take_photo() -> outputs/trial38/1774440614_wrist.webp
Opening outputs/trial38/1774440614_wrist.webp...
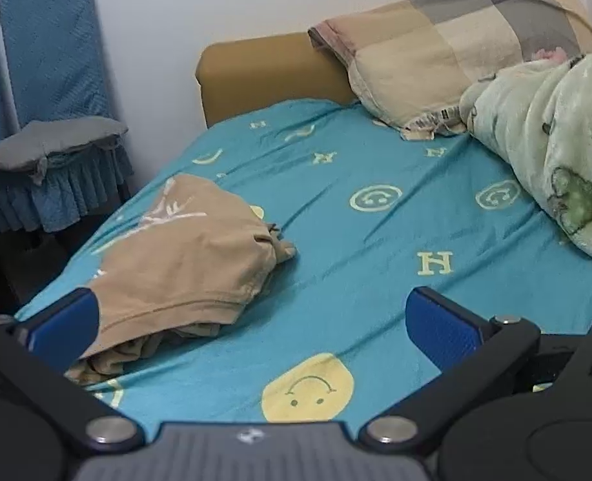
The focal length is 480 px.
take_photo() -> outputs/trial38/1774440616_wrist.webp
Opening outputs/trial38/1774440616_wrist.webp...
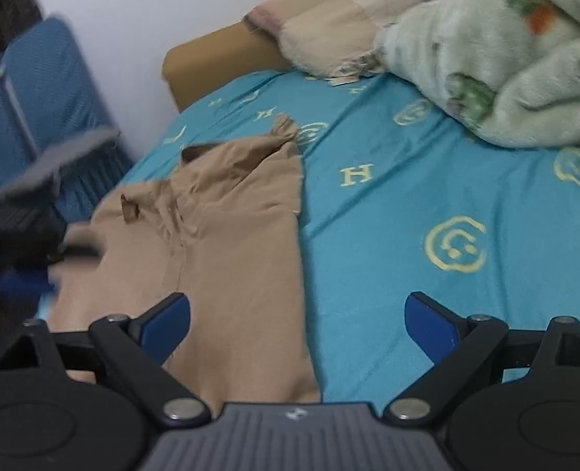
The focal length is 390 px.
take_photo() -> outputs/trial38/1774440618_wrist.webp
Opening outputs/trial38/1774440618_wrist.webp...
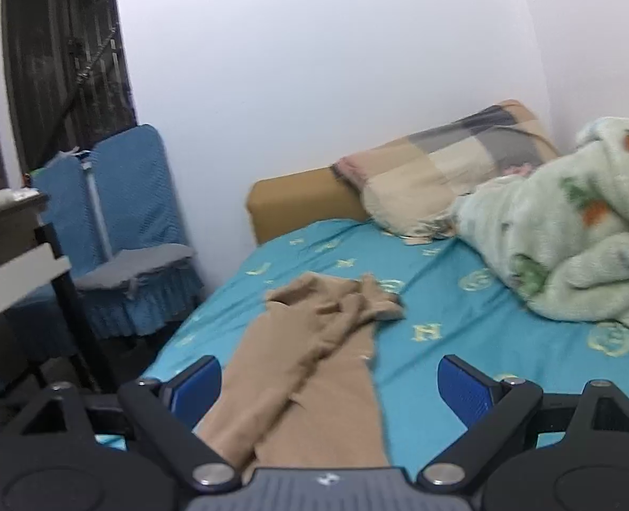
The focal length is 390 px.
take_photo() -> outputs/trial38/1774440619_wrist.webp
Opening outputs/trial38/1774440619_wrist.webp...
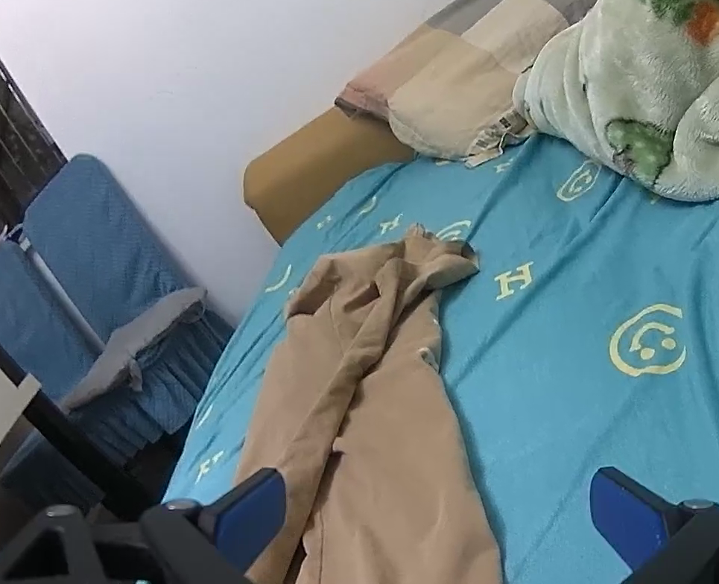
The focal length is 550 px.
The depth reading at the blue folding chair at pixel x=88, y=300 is 1.545 meters.
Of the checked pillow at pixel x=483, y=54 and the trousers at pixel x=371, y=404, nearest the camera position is the trousers.
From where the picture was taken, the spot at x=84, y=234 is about 1.469 meters away.
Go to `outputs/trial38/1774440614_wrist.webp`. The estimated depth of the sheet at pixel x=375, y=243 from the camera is 0.565 meters.
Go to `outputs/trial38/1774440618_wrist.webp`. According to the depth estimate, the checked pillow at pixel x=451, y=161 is 1.065 meters from the camera.
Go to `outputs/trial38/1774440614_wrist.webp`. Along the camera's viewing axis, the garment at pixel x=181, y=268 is 0.435 meters out.
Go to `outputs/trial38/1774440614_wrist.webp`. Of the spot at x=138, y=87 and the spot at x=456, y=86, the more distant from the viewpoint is the spot at x=138, y=87.
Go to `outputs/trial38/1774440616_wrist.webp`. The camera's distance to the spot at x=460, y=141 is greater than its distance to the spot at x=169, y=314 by 0.366 meters.
